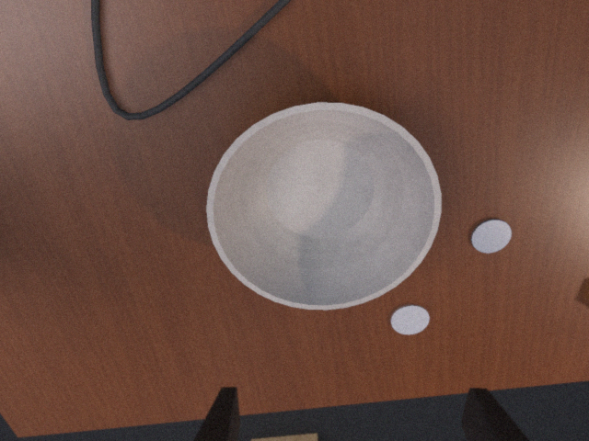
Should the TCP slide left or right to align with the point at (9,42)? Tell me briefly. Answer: It's left for the point at (9,42).
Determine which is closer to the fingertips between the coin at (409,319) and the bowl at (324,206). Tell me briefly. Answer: The bowl is the nearer one.
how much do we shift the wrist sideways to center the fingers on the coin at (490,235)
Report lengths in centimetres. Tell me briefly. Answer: From here, 9.7 cm right.
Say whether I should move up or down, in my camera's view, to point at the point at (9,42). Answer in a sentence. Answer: It has to go up to point at the point at (9,42).
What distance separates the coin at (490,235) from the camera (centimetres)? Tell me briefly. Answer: I'd estimate 24.1 cm.
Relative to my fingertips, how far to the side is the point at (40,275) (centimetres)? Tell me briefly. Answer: About 16.5 cm left, I think.
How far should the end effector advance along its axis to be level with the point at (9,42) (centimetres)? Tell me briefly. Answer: The point at (9,42) is 15.4 cm ahead.
